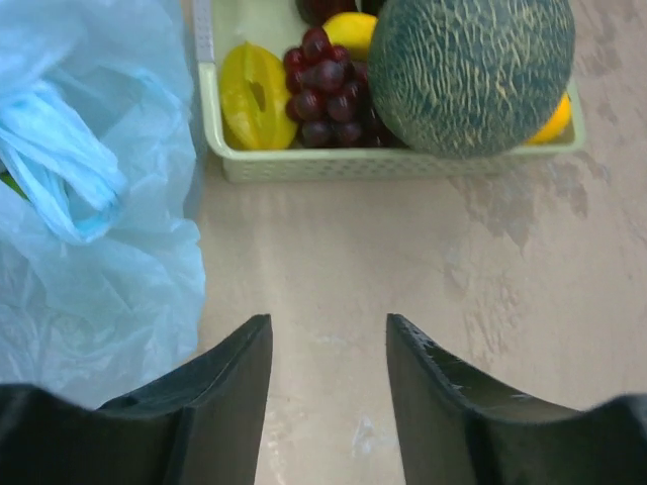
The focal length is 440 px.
How far is the spot at [54, 138] from the spot at [249, 298], in cm? A rough figure will do. Digits only.
21

How far from the camera would you say the spot at [249, 298] is, in cm? A rough figure will do. Digits only.
34

Estimate the camera's range to the spot at [92, 191]. Measure in cm. A rough figure will do. Digits only.
15

How far into the scene is the spot at [294, 427], counting from the camera, in cm? A rough figure will do. Digits only.
33

Guess how far the spot at [300, 345] is from the lens. Measure in cm. A rough figure will do. Digits only.
34

Find the distance between the spot at [586, 321] and the camera. Measure in cm. A rough figure will do. Digits only.
42

What distance is there between the spot at [294, 427] and the spot at [300, 345], in cm? A rough figure will do. Digits only.
6

